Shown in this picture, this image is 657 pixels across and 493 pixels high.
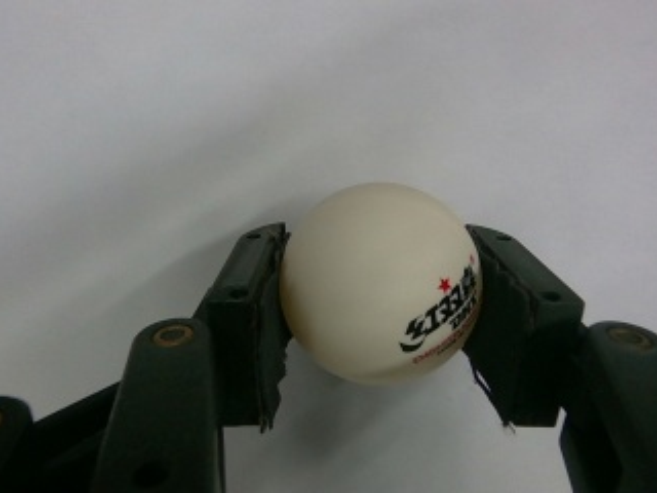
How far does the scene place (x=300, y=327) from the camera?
0.265ft

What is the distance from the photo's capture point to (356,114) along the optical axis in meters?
0.137

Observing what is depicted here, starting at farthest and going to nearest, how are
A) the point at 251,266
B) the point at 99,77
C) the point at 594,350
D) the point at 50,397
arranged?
1. the point at 99,77
2. the point at 50,397
3. the point at 251,266
4. the point at 594,350

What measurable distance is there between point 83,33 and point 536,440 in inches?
7.08

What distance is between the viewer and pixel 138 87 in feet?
0.448

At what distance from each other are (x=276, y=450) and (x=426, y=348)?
64 mm

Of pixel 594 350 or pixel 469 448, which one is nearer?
pixel 594 350

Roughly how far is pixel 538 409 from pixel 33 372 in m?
0.121

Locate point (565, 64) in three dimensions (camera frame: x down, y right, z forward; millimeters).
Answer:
(-59, 78, 144)

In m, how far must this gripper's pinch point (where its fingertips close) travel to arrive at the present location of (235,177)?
0.051

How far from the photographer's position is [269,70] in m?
0.139

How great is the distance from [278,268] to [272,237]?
0.012 m

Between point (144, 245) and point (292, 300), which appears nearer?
point (292, 300)

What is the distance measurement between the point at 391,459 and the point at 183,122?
112mm

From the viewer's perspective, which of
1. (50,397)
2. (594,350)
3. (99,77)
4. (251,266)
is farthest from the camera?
(99,77)

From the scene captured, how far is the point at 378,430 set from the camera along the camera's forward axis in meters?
0.118

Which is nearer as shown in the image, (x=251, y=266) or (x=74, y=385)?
(x=251, y=266)

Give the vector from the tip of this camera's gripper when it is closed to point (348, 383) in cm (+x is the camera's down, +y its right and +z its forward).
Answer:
(2.9, -0.5, 0.6)

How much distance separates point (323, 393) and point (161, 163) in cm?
8.1

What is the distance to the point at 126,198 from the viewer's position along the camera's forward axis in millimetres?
129

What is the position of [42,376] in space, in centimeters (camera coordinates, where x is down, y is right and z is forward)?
(3.4, -7.5, 11.7)

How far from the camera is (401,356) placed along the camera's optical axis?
0.071m

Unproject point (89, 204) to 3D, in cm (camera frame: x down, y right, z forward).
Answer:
(-1.2, -6.9, 12.8)

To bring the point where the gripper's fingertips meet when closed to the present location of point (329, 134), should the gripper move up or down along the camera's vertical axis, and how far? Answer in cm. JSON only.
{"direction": "up", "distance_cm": 4.2}

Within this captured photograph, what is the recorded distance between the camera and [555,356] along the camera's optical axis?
67mm

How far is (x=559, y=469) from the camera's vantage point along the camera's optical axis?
0.117 meters

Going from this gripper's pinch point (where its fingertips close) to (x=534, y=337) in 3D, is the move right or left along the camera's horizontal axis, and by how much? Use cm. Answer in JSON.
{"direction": "right", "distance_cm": 2.0}
